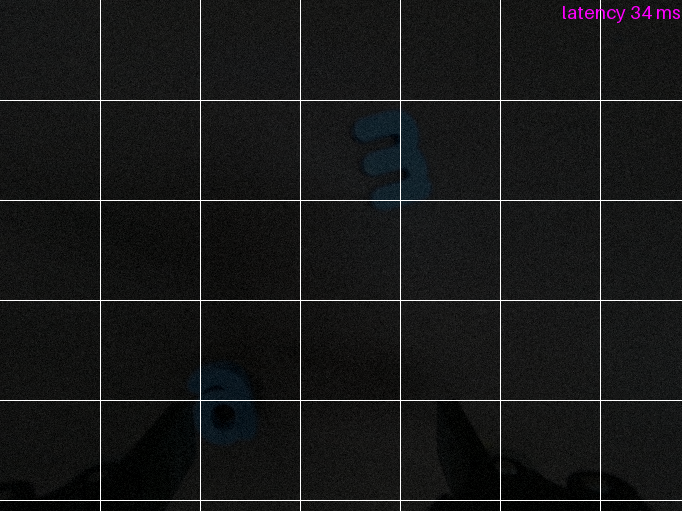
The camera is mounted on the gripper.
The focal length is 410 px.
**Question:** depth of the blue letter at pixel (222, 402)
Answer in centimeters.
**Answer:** Roughly 16.3 cm.

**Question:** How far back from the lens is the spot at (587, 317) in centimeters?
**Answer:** The spot at (587, 317) sits about 18.2 cm away.

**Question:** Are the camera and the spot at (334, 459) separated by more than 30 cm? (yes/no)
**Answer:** No

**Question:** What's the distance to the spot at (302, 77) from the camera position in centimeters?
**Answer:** About 15.6 cm from the camera.

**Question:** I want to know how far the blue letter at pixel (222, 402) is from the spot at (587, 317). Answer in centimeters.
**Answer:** roughly 16.1 cm

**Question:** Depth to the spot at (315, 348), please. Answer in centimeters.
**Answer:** Roughly 17.1 cm.

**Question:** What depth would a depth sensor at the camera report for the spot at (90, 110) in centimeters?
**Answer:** It's roughly 15.0 cm from the lens.

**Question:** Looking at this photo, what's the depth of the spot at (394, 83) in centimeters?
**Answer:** Roughly 16.0 cm.

